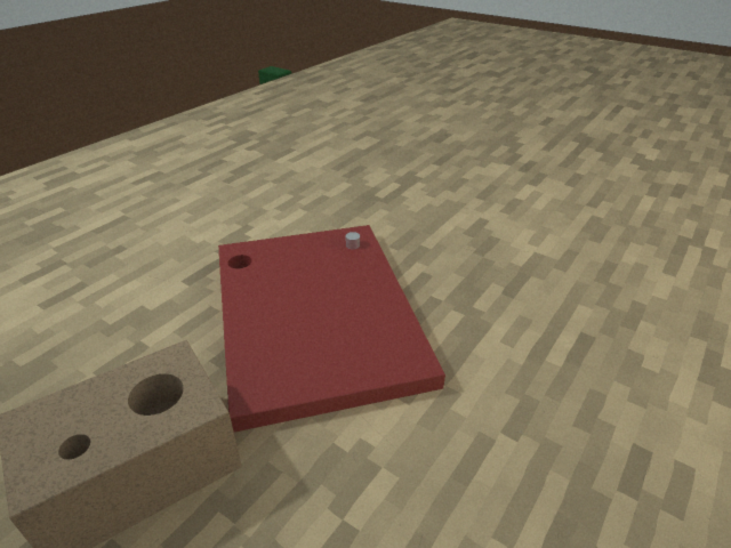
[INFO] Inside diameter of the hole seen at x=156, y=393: 1.2 in
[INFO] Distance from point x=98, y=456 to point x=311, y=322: 7.0 in
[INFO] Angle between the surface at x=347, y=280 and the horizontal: 0 degrees
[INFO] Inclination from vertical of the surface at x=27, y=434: 90 degrees
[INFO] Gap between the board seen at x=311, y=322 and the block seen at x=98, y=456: 0.2 in
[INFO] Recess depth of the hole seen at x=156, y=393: 1.0 in
